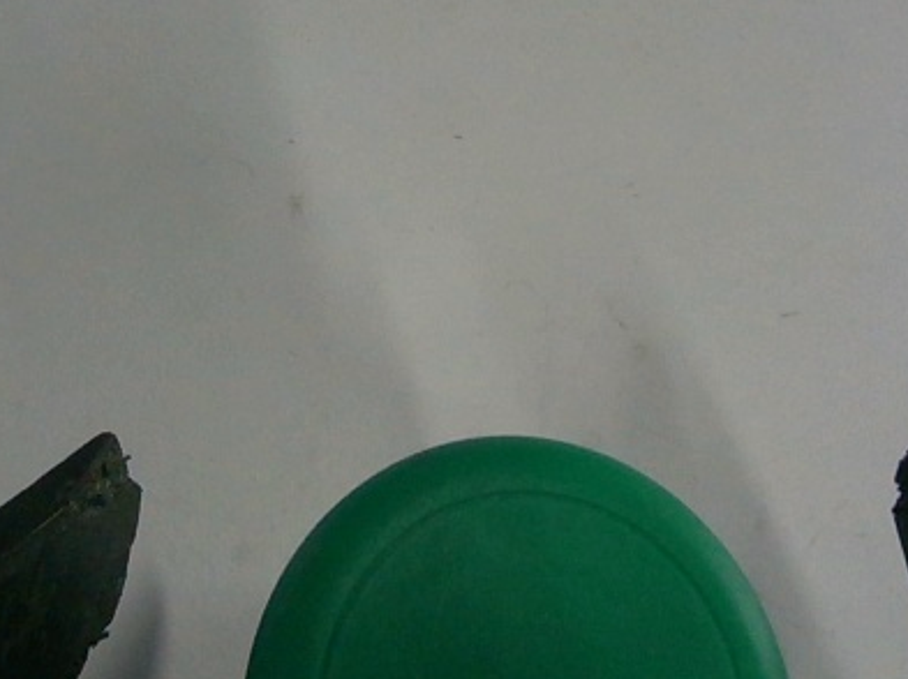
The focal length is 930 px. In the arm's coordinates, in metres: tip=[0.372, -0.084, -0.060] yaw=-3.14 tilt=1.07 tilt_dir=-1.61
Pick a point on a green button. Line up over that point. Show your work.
Green button: pixel (521, 622)
Where the gripper would land: (467, 561)
Error right in the picture ≈ -0.004 m
Error up in the picture ≈ -0.020 m
Picture right, in the arm's axes = (cos(yaw), sin(yaw)) = (cos(-3.14), sin(-3.14)) = (-1.000, -0.002)
Picture up, in the arm's axes = (-sin(yaw), cos(yaw)) = (0.002, -1.000)
Move = error right · picture right + error up · picture up = -0.004 · (-1.000, -0.002) + (-0.020) · (0.002, -1.000) = (0.004, 0.020) m
Target = tip + move = (0.372, -0.084) + (0.004, 0.020) = (0.376, -0.064) m
Distance to move = √(0.004² + 0.020²) = 0.02040 m
Lined up before the move (within 0.02 m)? 0.02040 ≥ 0.02, so no
